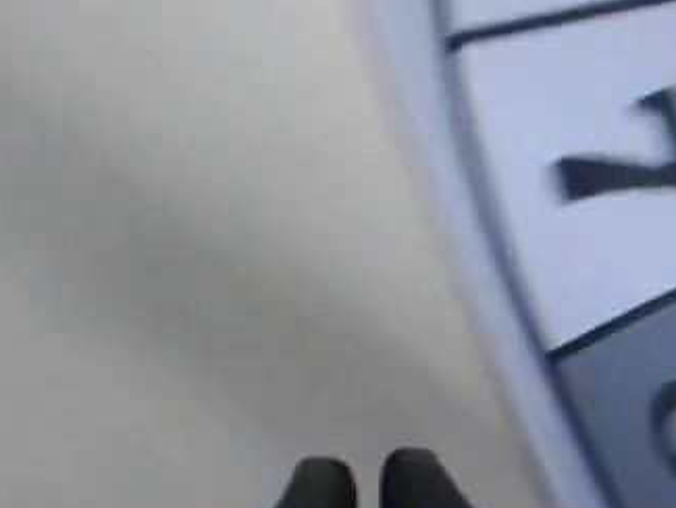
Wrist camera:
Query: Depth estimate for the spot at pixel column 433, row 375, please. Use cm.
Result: 17.6
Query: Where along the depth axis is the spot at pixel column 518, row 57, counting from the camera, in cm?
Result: 16.7
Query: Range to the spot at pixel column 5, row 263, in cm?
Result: 17.1
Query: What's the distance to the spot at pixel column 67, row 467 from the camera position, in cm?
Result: 17.7
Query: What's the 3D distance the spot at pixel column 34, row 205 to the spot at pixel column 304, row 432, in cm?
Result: 5.9
